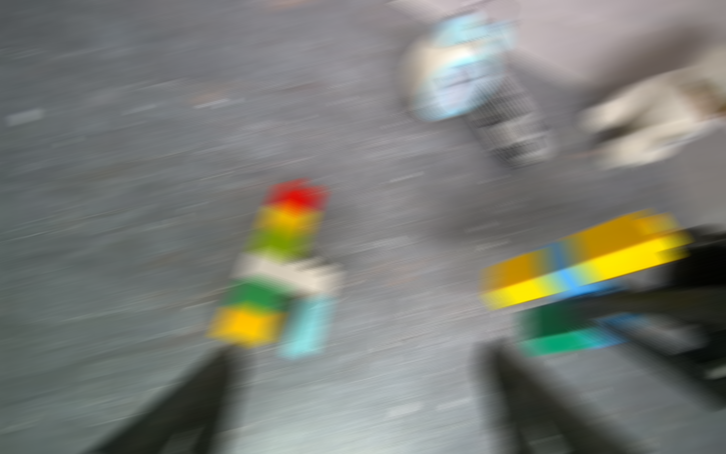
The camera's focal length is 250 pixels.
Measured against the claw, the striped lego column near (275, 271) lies left.
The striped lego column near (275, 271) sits 0.193 metres from the camera.
